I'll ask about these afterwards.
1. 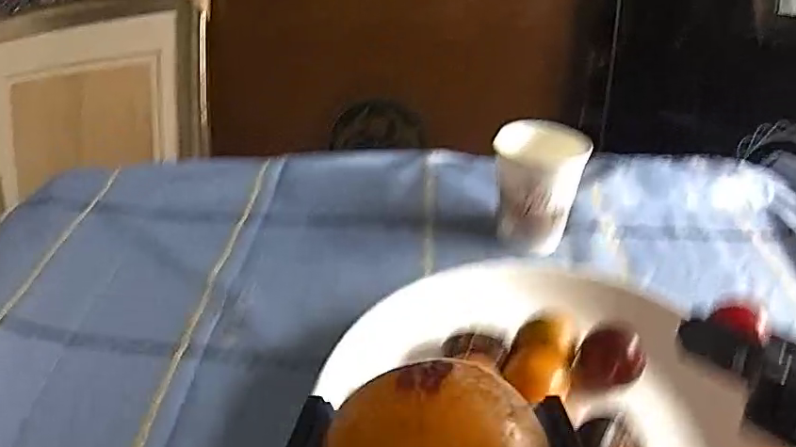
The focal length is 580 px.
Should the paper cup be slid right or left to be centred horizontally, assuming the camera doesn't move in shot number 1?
left
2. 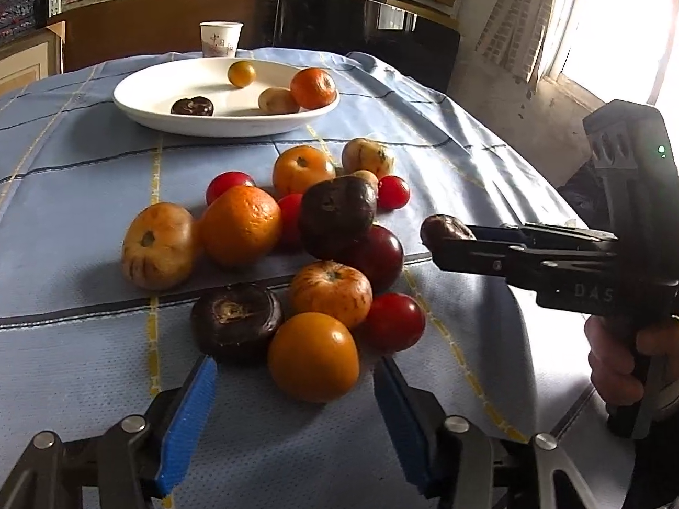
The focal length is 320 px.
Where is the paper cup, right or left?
left
